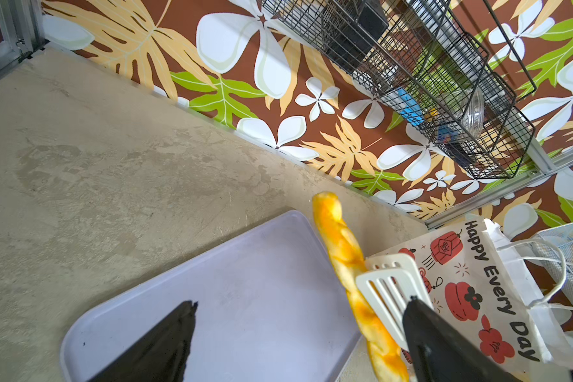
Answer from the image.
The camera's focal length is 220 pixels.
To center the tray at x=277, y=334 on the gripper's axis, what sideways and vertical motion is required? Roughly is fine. Left by 4 cm, down by 25 cm
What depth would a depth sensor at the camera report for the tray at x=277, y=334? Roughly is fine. 34 cm
